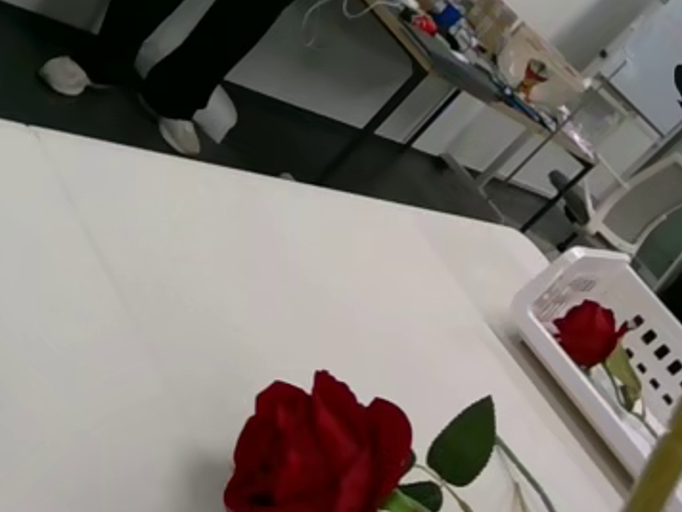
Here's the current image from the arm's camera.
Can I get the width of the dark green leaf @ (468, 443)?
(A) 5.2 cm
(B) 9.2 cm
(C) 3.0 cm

C

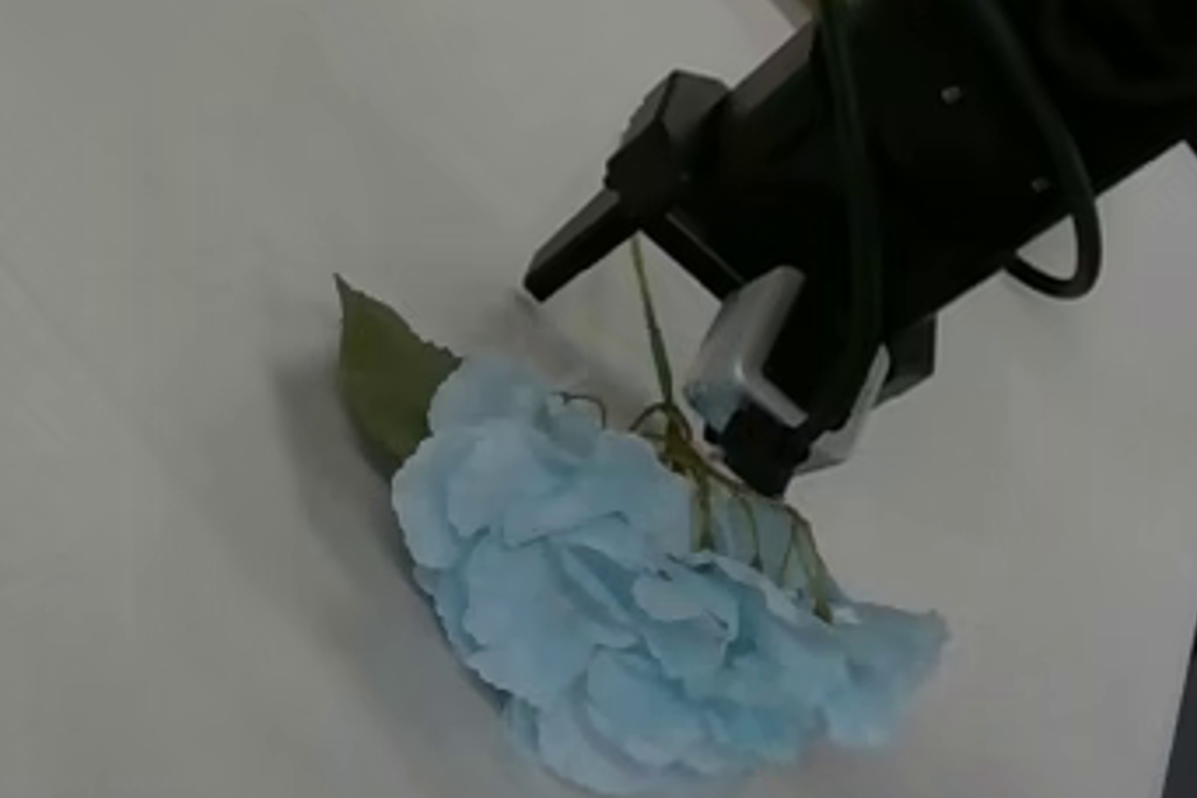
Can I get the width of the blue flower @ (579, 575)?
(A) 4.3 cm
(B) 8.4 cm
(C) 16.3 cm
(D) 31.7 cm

B

